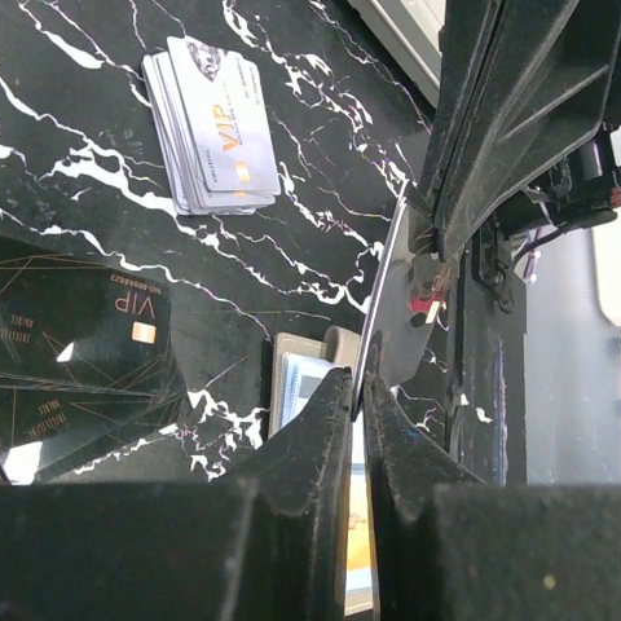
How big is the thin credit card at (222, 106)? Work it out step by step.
True size ~ 8.5 cm
Opposite edges: (210, 47), (241, 190)
Size in the image = sqrt((241 - 210)**2 + (190 - 47)**2) = 146 px
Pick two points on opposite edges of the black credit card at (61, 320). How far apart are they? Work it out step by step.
True size ~ 5.3 cm
Opposite edges: (49, 382), (75, 259)
Size in the image = sqrt((75 - 49)**2 + (382 - 259)**2) = 126 px
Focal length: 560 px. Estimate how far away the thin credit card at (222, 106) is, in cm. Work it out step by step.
Distance = focal length * true size / size in the image = 560 * 8.5 / 146 = 32.6 cm
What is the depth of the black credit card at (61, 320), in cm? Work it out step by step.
Distance = focal length * true size / size in the image = 560 * 5.3 / 126 = 23.6 cm
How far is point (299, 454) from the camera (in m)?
0.089
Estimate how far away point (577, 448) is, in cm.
68.2
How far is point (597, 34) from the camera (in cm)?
16.6
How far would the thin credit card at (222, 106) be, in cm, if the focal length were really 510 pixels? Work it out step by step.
Distance = focal length * true size / size in the image = 510 * 8.5 / 146 = 29.7 cm
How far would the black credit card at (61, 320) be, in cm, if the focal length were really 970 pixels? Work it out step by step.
Distance = focal length * true size / size in the image = 970 * 5.3 / 126 = 40.8 cm
